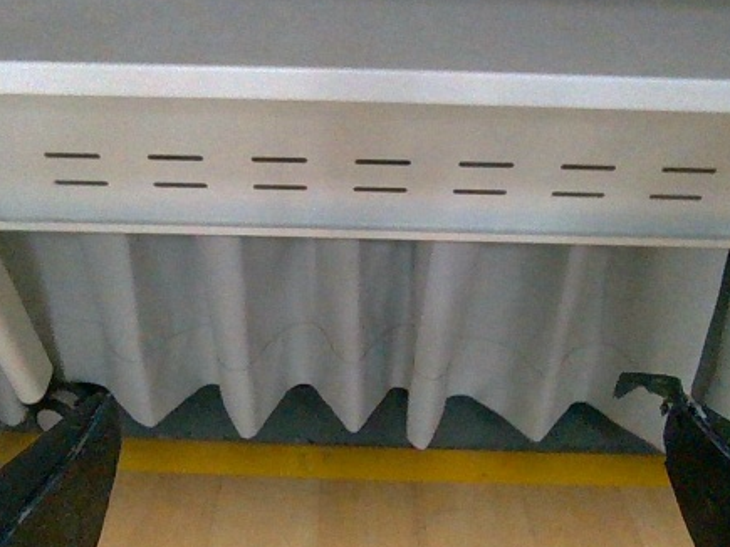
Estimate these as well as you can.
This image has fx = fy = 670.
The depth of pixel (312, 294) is 0.763 m.
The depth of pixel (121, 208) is 0.603 m.
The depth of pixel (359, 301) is 0.737 m.
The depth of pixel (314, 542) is 0.735 m.
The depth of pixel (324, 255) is 0.715 m.
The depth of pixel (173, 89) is 0.385 m.
